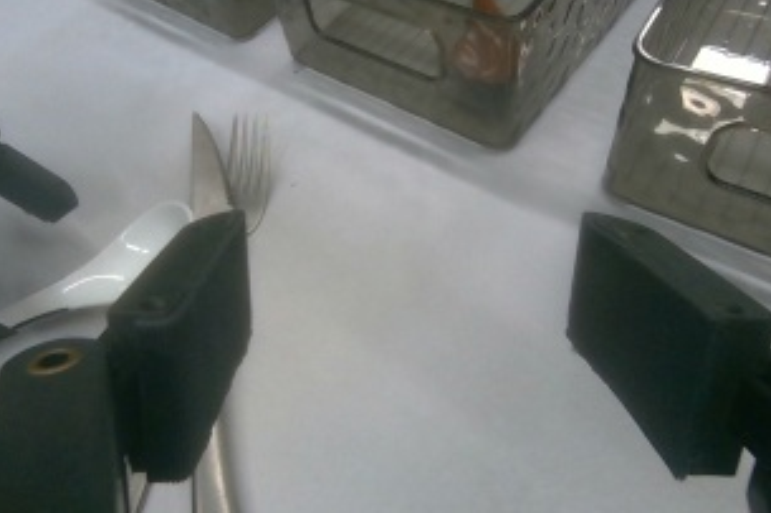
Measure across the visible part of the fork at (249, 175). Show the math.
Real size ≈ 2.2 cm
Edge pixels: (228, 175), (269, 175)
Size in pixels = 269 - 228 = 41 px
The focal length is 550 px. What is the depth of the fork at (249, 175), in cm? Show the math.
Depth = focal length * real size / size in pixels = 550 * 2.2 / 41 = 29.5 cm
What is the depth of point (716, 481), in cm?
17.6
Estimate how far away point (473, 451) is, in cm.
19.3
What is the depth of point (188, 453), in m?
0.071
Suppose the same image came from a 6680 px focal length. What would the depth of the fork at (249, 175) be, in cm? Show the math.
Depth = focal length * real size / size in pixels = 6680 * 2.2 / 41 = 358.4 cm
